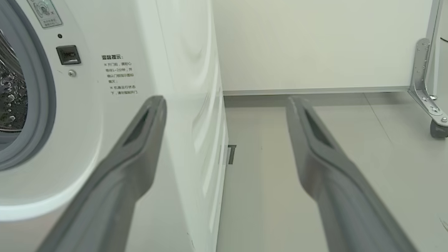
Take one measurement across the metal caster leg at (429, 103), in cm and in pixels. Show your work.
Real size ~ 26.1 cm
Opposite edges: (415, 53), (439, 137)
Apparent size = sqrt((439 - 415)**2 + (137 - 53)**2) = 87 px
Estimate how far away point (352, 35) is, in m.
0.904
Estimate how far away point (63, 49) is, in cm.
33.2
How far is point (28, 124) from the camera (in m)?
0.385
